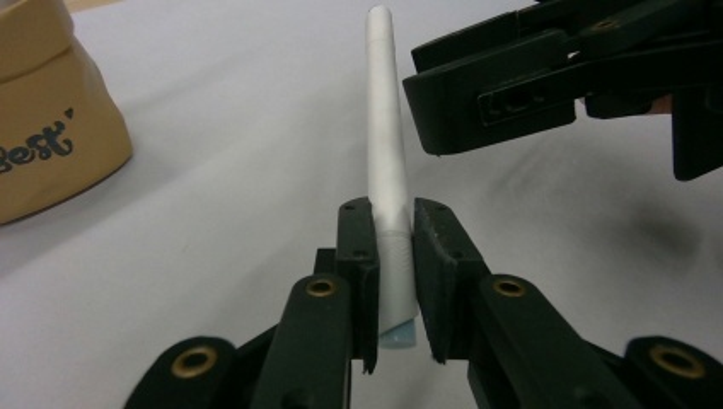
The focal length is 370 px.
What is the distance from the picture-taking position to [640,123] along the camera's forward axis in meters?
0.229

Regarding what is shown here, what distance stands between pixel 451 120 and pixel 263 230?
9.6cm

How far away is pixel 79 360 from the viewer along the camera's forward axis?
0.404 feet

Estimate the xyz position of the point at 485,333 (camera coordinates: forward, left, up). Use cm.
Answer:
(6.8, -2.3, -2.4)

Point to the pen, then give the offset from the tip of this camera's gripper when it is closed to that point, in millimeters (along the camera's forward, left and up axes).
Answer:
(384, 128), offset (-3, 3, 30)

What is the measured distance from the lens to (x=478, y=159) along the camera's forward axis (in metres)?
0.198

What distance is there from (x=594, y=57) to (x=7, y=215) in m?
0.208

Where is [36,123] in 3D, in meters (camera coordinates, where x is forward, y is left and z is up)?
(0.134, 0.119, 0.030)

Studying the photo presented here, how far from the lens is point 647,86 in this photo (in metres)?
0.081

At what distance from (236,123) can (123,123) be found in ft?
0.175

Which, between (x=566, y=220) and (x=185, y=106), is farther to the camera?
(x=185, y=106)

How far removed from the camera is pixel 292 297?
2.59 inches

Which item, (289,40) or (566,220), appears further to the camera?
(289,40)

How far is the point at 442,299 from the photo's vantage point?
0.074m

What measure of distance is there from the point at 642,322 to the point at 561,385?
130 mm

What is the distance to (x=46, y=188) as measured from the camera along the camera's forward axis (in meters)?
0.150

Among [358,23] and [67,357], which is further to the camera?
[358,23]

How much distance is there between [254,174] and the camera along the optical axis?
18.1cm

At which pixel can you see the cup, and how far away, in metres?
[53,144], 0.142 metres
